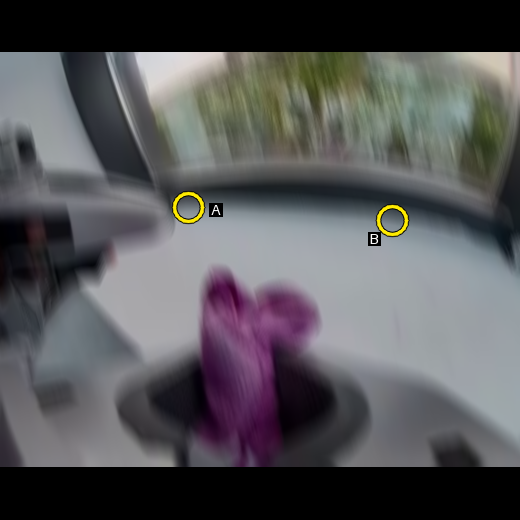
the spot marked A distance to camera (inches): 14
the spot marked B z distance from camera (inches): 8
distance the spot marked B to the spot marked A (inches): 15
